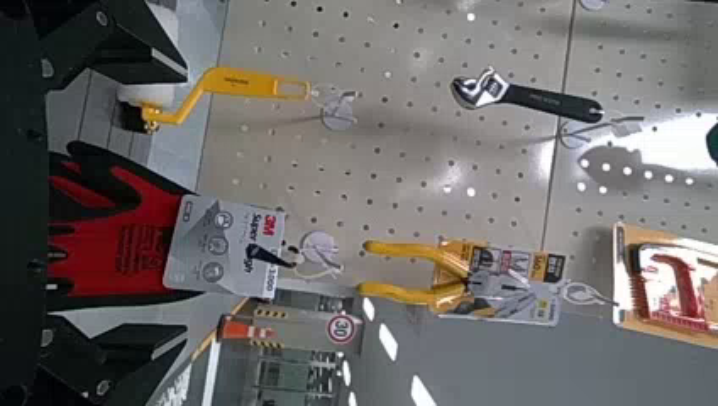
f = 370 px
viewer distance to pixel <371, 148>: 40.7 centimeters
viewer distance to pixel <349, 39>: 40.6 centimeters
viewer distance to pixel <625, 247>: 42.3 centimeters
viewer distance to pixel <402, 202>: 41.1 centimeters
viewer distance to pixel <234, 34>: 39.1 centimeters
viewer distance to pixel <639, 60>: 45.0 centimeters
